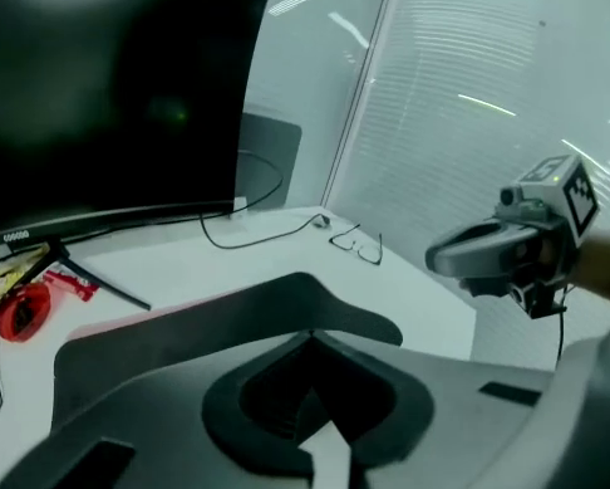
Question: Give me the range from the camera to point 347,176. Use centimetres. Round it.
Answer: 65 cm

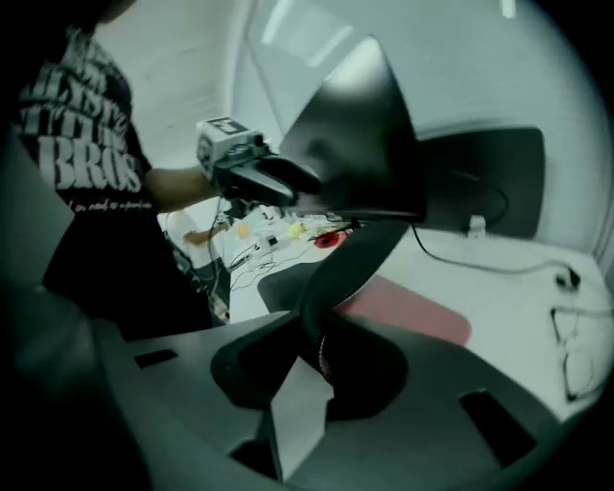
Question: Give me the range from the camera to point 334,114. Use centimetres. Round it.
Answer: 27 cm

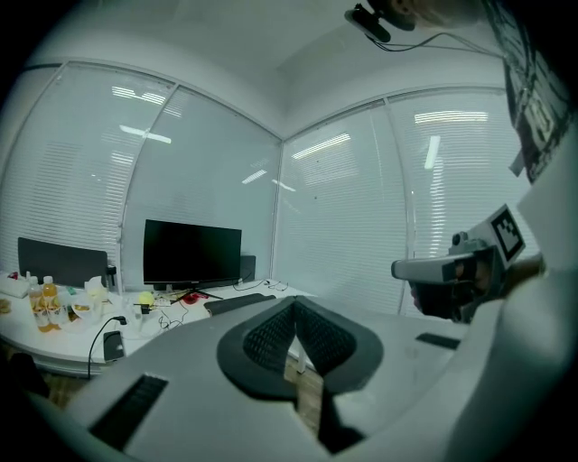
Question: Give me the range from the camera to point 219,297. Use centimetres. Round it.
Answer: 80 cm

